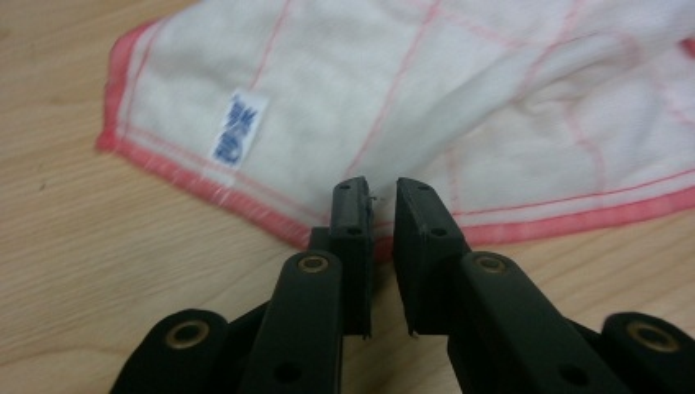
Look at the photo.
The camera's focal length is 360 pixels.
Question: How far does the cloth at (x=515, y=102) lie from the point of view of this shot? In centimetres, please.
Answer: approx. 12.3 cm

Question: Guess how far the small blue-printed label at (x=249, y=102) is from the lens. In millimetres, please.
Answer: approx. 124 mm

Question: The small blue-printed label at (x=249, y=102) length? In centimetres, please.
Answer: approx. 2.6 cm

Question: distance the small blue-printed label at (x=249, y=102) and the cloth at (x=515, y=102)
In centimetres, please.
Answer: approx. 9.2 cm

